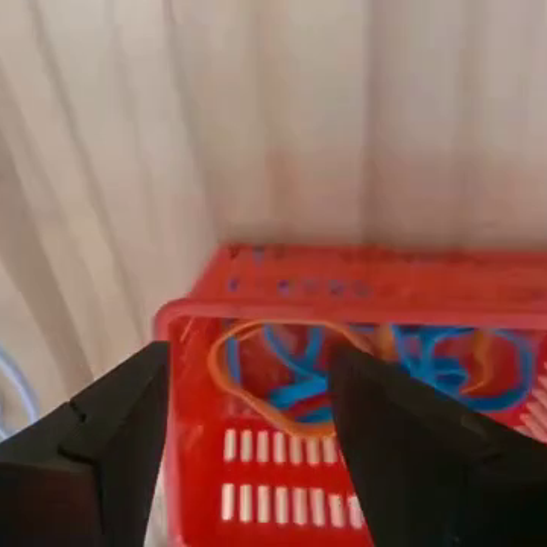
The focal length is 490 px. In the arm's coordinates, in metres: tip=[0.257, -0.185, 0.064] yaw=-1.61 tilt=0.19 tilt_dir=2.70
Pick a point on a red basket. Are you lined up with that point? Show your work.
Red basket: pixel (257, 483)
Going straight down, the gripper lands at: (260, 317)
Gap right in the picture ≈ 0.004 m
Gap up in the picture ≈ -0.098 m
Picture right, in the arm's axes = (cos(yaw), sin(yaw)) = (cos(-1.61), sin(-1.61)) = (-0.039, -0.999)
Picture up, in the arm's axes = (-sin(yaw), cos(yaw)) = (0.999, -0.039)
Move = gap right × picture right + gap up × picture up = 0.004 × (-0.039, -0.999) + (-0.098) × (0.999, -0.039) = (-0.098, 0.000) m
Target = tip + move = (0.257, -0.185) + (-0.098, 0.000) = (0.159, -0.185) m
Distance to move = √((-0.098)² + 0.000²) = 0.098 m
Lined up (within 0.02 m)? 0.098 ≥ 0.02, so no
